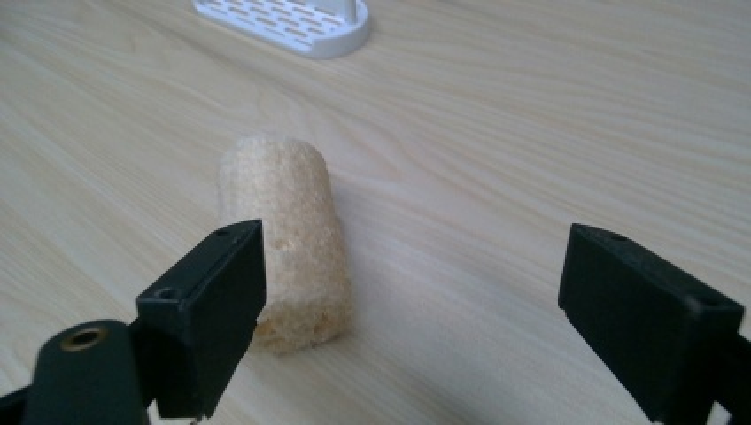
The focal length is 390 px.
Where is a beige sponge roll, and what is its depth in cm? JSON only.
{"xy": [275, 185], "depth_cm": 15.3}
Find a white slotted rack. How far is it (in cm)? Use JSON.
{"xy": [319, 29], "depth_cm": 29.9}
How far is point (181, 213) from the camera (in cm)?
20.5
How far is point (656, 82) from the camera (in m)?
0.25
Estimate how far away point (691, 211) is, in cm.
19.2
